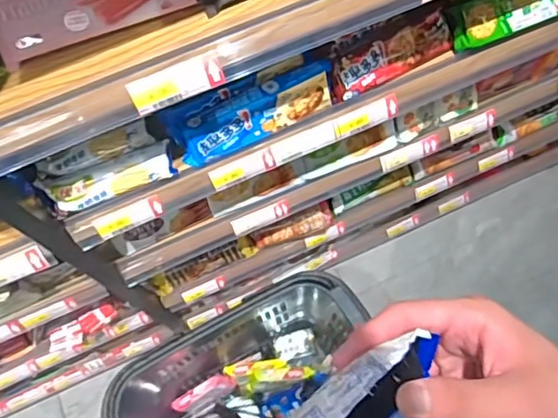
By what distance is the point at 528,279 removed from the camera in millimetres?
1627

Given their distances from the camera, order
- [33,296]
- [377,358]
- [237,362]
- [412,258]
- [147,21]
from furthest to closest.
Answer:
1. [412,258]
2. [237,362]
3. [33,296]
4. [147,21]
5. [377,358]

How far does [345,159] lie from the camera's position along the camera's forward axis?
0.980m

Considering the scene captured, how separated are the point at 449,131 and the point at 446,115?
41 millimetres

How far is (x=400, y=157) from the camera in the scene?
1024 millimetres

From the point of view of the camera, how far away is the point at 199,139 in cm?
73.9

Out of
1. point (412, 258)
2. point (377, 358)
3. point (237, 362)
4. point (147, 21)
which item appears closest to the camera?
point (377, 358)

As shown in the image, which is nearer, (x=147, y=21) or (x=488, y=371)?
(x=488, y=371)

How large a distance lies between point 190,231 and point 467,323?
0.716 m

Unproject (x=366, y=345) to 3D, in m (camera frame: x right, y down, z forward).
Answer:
(0.047, 0.072, 0.312)

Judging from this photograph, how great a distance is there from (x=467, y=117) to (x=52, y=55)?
729 millimetres

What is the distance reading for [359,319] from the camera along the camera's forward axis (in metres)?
1.102

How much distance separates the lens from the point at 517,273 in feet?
5.369

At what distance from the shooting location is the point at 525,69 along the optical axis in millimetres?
986

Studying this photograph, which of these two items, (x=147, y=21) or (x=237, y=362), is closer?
(x=147, y=21)

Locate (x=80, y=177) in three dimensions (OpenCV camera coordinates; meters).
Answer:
(-0.255, -0.043, 0.744)

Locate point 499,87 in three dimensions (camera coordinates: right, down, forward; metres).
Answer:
(0.393, -0.218, 1.004)

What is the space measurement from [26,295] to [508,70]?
2.882ft

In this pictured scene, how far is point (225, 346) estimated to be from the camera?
4.406 ft

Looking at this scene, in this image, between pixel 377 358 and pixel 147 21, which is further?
pixel 147 21

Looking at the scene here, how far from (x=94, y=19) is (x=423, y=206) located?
109.1cm

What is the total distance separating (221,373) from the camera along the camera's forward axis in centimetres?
133.9

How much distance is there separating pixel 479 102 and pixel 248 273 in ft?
2.202
